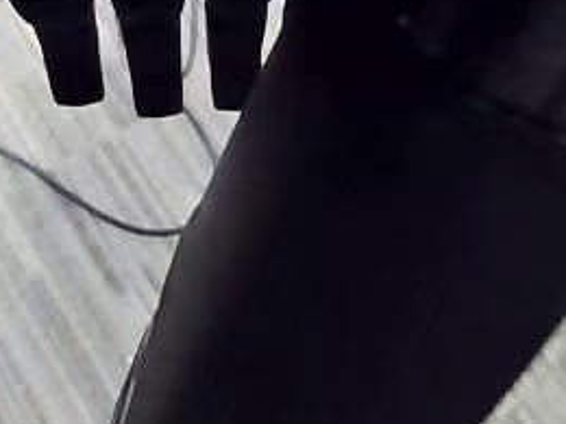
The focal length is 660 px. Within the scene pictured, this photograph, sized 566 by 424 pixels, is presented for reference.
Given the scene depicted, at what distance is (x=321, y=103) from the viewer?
0.067m

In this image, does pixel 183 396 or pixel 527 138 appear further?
pixel 183 396

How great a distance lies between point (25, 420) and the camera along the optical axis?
0.573m

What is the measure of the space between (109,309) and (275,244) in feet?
1.937

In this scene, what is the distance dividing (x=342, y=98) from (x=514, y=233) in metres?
0.021

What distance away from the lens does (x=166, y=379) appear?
0.095m

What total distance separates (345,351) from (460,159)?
2.8 cm

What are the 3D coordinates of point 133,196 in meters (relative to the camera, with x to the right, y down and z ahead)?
(-0.158, -0.016, 0.685)

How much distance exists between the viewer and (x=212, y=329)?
8.5 cm

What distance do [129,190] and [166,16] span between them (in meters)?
0.569

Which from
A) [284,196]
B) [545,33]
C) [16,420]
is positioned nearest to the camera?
[545,33]

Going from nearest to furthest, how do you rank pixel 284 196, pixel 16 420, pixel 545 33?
pixel 545 33 → pixel 284 196 → pixel 16 420

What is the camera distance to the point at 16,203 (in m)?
0.626

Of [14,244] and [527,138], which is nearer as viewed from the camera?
[527,138]

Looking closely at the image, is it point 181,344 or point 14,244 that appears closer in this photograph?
point 181,344

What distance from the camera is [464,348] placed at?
0.250 feet

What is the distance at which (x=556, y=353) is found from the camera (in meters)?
0.876

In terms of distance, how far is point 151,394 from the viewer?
3.94 inches

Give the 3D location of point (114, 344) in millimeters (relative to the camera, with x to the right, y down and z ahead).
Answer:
(-161, 125, 628)

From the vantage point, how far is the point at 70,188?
0.657 m

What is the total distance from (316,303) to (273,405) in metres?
0.018

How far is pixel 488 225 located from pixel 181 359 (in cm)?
4.6

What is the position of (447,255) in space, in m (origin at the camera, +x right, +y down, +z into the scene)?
(0.016, 0.004, 0.069)
